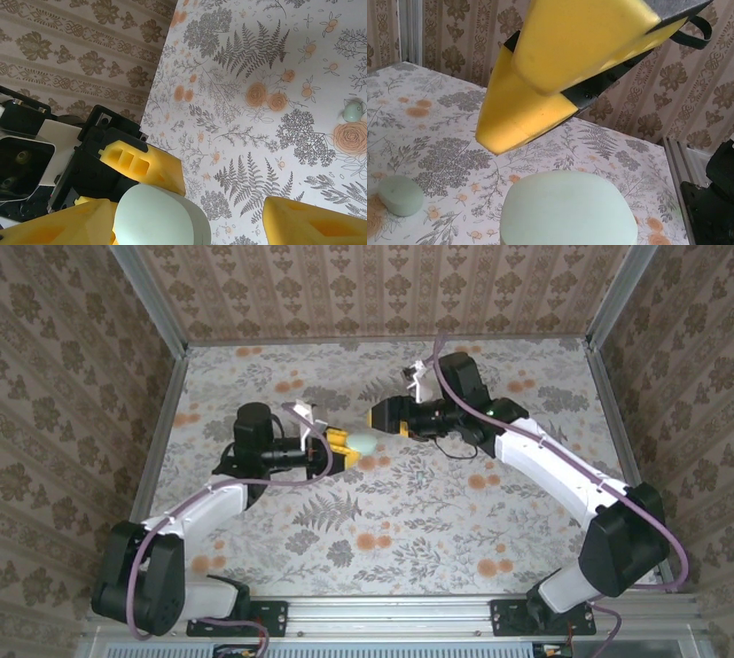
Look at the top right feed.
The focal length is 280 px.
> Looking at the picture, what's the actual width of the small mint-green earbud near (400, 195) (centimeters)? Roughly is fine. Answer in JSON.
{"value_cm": 6}
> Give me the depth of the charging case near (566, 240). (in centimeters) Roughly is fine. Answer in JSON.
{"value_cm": 7}
